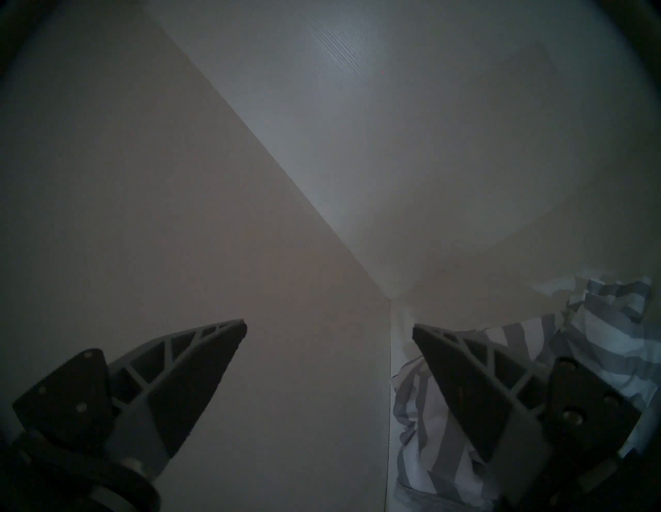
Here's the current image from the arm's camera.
The depth of pixel (203, 48) is 14.5 in.
Pixel (186, 414) has a depth from the camera of 2.8 in.
The 3D distance between pixel (186, 414) and pixel (196, 381) comes to 0.4 in.
Between pixel (258, 358) and pixel (491, 181), the nearer to the camera turns out to be pixel (258, 358).
The distance from the camera to pixel (477, 58) is 12.5 in.
The distance separating pixel (203, 48) and pixel (258, 358) is roughly 19.6 in.
The Euclidean distance from pixel (491, 181) to pixel (346, 69) measures 11.7 in.
From the lens, pixel (196, 381) is about 3.0 in away.
